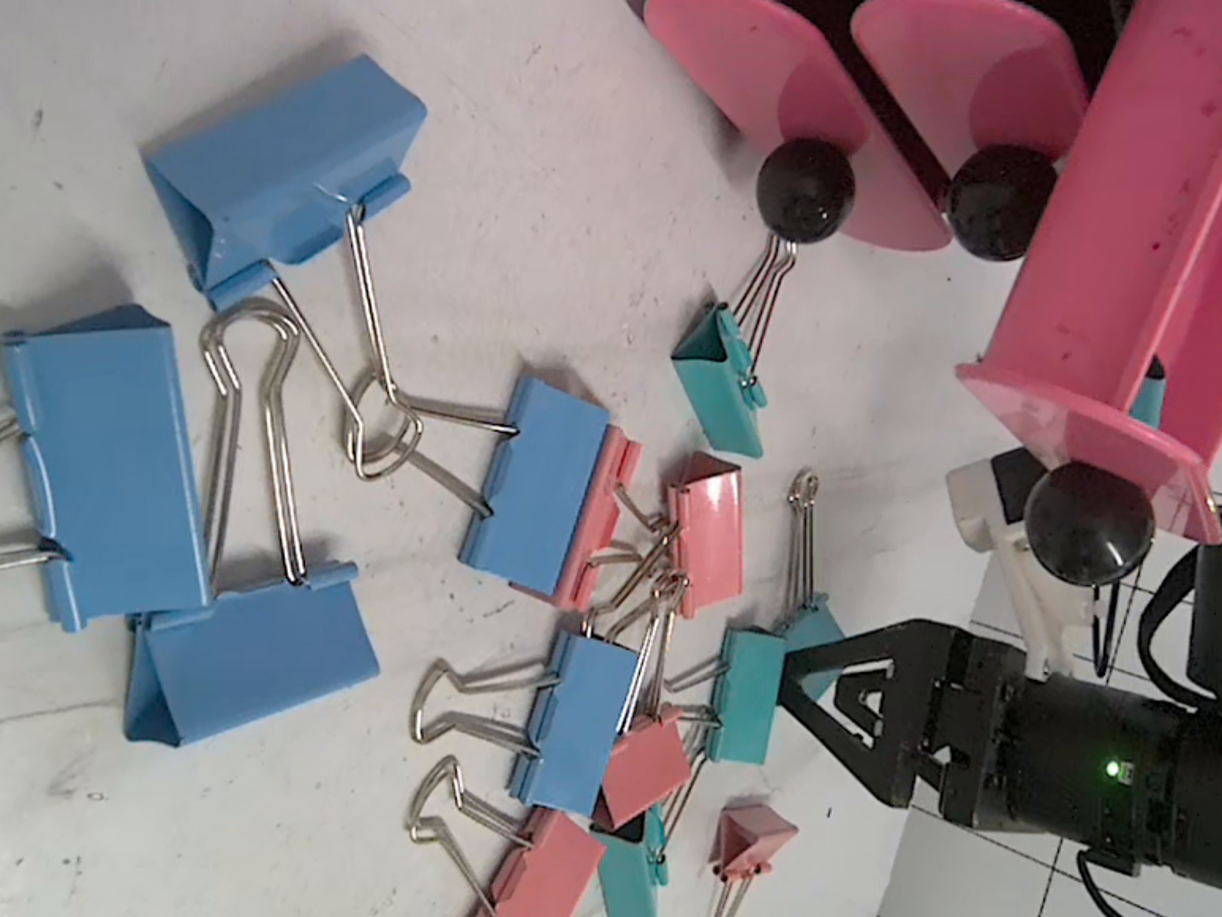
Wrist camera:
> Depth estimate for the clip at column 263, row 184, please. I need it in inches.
About 8 inches.
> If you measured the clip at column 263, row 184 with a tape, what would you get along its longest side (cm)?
About 5 centimetres.
